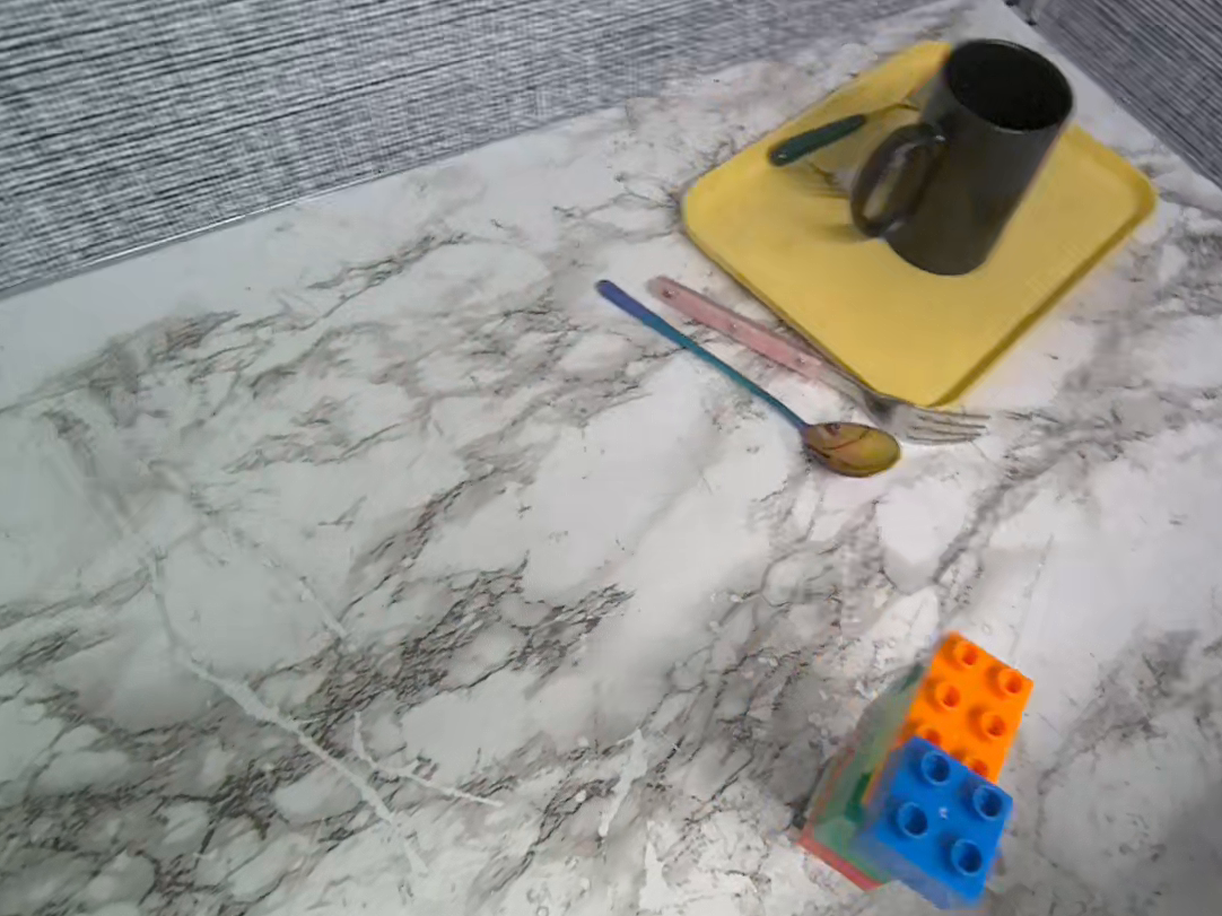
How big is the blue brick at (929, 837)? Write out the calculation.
True size ≈ 3.5 cm
Edge pixels: (901, 880), (973, 772)
Apparent size = √((973 - 901)² + (880 - 772)²) = 130 px
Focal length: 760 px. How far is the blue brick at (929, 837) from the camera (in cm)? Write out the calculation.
Distance = focal length × true size / apparent size = 760 × 3.5 / 130 = 20.5 cm
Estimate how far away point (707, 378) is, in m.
0.44
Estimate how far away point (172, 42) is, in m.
0.39
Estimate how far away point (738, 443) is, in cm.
42.3
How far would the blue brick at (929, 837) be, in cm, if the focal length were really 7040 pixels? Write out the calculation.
Distance = focal length × true size / apparent size = 7040 × 3.5 / 130 = 189.5 cm
